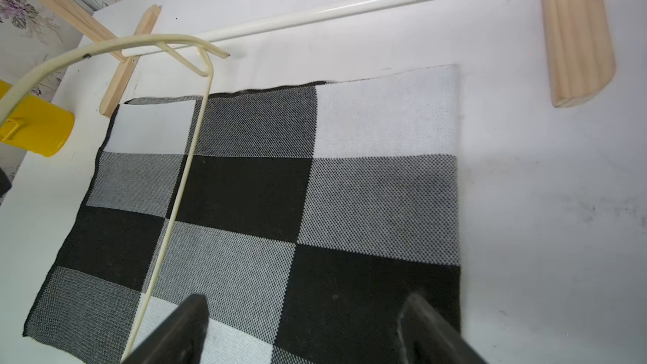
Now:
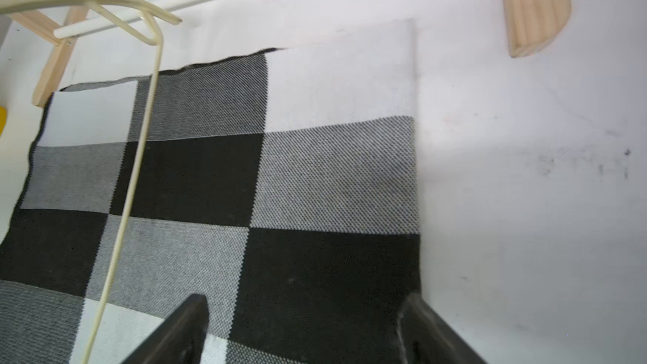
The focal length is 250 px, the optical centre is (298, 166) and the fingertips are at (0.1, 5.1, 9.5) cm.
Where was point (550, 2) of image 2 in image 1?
[594, 59]
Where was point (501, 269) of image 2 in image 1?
[540, 307]
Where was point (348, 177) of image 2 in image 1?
[392, 206]
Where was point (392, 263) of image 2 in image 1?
[434, 292]
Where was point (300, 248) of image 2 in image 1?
[345, 268]
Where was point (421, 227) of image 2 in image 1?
[462, 259]
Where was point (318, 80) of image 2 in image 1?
[365, 114]
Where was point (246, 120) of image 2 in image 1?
[295, 145]
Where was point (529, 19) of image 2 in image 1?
[573, 74]
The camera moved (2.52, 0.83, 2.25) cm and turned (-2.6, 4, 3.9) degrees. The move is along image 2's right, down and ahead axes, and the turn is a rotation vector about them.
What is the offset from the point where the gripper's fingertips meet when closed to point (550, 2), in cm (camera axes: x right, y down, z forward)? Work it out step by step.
Match in image 1: (594, 59)
Lens distortion: small
Corrected for the turn = (594, 59) rotated by (2.6, -4, -3.9) degrees = (553, 35)
Disparity in y = 35 - 2 = 33 px
Pixels from centre = 35 - 166 = -131 px
Depth = (focal length * move down - pixels from centre * move ahead) / disparity = (250 * 0.83 - (-131) * 2.25) / 33 = (207.5 - (-294.75)) / 33 = 502.25 / 33 = 15.2 cm
Right of the camera: about 15.4 cm
Down from the camera: about -9.4 cm
From the fingertips = (right, down, depth) - fingertips = (15.4, -9.4, 15.2) - (0.1, 5.1, 9.5) = (15.3, -14.5, 5.7) cm
Between the fingers? no
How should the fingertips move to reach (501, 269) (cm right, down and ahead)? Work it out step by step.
Match in image 1: (540, 307)
Lens distortion: small, but non-square pixels can throw off triangulation
Estimated depth: about 13.9 cm
Right of the camera: about 11.3 cm
Down from the camera: about 5.4 cm
From the fingertips = (right, down, depth) - fingertips = (11.3, 5.4, 13.9) - (0.1, 5.1, 9.5) = (11.2, 0.3, 4.4) cm
Between the fingers? no
